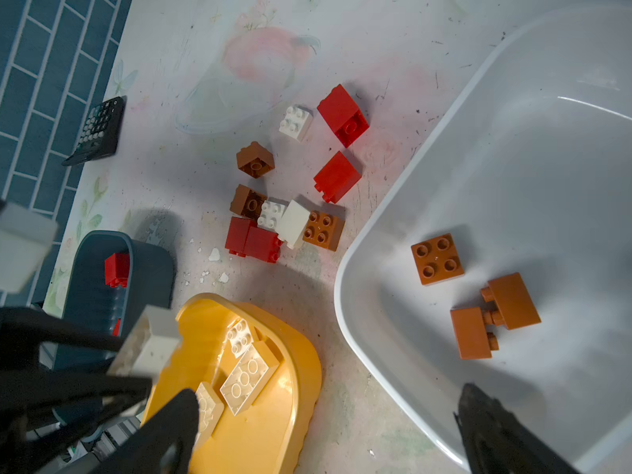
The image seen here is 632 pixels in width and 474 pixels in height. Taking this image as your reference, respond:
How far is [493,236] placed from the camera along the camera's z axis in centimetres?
21.0

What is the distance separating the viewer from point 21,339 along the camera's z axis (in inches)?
5.87

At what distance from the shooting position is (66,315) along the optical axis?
403mm

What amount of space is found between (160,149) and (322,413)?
0.462 meters

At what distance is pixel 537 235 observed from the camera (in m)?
0.196

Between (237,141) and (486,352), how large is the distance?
36.0 cm

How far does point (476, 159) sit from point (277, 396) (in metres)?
0.287

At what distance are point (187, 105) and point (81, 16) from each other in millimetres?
402

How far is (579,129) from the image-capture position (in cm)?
19.4

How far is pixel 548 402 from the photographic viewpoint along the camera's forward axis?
0.174 m

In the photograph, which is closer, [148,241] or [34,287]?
[148,241]

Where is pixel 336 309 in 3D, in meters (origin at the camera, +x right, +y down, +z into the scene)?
(0.016, 0.051, 0.196)

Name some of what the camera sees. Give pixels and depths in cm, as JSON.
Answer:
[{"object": "white container", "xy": [553, 164], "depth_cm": 19.9}]

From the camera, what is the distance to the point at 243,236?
1.055 ft

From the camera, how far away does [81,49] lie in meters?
0.613

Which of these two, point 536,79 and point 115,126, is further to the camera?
point 115,126

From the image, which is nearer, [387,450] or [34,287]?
[387,450]

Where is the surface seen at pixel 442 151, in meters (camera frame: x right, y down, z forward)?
(0.094, -0.058, 0.197)
